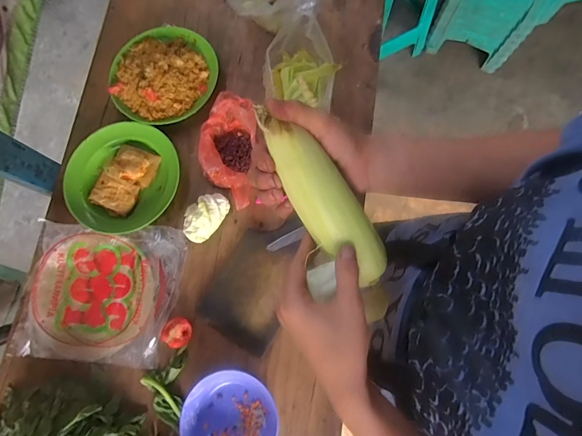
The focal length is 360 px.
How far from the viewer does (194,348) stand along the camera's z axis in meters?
0.62

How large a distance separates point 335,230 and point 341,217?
0.53 inches

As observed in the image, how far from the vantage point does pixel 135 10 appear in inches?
34.35

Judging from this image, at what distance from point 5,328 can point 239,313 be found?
83.9cm

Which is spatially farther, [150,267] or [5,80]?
[5,80]

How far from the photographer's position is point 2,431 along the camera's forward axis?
57.9cm

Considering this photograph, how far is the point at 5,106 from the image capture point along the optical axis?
0.94 meters

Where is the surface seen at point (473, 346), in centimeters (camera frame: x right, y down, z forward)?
(13.3, 9.4, 26.3)

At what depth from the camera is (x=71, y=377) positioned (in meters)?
0.63

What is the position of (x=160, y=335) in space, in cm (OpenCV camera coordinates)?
(-22.1, 19.9, 61.2)

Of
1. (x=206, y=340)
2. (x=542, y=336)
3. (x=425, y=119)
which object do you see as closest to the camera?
(x=542, y=336)

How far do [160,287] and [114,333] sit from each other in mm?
112

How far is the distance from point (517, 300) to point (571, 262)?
0.04m

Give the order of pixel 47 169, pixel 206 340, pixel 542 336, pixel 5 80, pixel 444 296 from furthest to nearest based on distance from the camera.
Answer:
pixel 5 80, pixel 47 169, pixel 206 340, pixel 444 296, pixel 542 336

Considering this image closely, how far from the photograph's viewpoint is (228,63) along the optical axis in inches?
30.64

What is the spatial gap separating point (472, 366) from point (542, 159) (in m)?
0.18

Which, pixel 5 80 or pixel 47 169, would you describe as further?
pixel 5 80

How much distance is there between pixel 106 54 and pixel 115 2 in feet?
0.49

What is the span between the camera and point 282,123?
314mm

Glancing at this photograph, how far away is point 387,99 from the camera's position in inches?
67.46

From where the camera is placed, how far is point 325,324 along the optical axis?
30.6 cm

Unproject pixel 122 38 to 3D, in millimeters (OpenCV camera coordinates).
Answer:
(-404, -431, 867)

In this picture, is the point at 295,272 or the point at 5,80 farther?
the point at 5,80
